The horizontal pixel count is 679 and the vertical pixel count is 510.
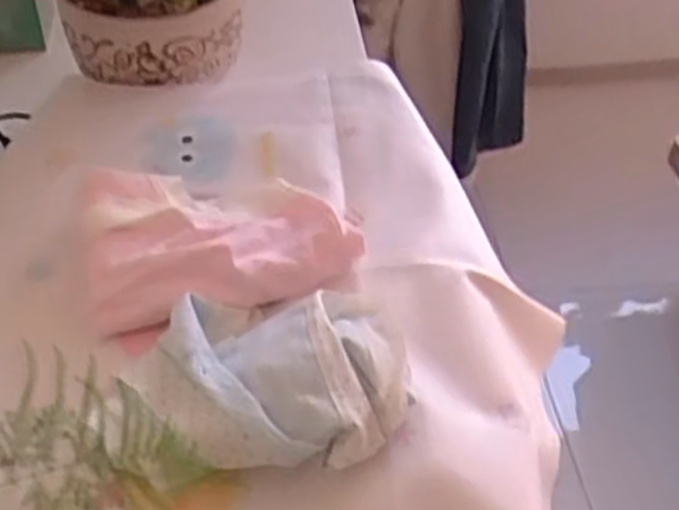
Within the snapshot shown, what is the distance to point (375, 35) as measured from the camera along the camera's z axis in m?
1.503

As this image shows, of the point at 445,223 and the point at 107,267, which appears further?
the point at 445,223

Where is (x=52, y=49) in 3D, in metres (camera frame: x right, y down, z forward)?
(-0.287, -0.207, 0.871)

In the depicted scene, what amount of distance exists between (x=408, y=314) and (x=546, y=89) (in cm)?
173.9

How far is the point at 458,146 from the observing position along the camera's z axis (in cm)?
154.8

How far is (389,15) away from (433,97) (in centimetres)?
20.1

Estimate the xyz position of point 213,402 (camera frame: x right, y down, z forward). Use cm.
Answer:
(-6.2, 7.2, 43.6)

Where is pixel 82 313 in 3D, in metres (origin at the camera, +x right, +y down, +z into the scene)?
(-0.148, 0.034, 0.504)

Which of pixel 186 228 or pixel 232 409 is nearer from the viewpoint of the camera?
pixel 232 409

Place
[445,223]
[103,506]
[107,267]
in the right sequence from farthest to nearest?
1. [445,223]
2. [107,267]
3. [103,506]

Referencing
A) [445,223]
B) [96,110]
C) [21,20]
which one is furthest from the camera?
[21,20]

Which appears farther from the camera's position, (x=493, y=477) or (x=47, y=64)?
(x=47, y=64)

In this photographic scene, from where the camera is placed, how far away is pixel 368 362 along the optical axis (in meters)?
0.441

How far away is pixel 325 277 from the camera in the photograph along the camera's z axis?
1.688ft

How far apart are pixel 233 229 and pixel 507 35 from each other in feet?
3.693

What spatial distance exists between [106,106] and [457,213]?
0.273m

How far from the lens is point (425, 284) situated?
1.728 feet

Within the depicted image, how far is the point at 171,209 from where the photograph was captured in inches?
21.37

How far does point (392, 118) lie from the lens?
0.661m

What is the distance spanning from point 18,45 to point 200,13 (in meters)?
0.305

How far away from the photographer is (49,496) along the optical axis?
31.9 cm

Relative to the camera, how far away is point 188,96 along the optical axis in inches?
26.84

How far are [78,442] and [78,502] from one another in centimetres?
2.2
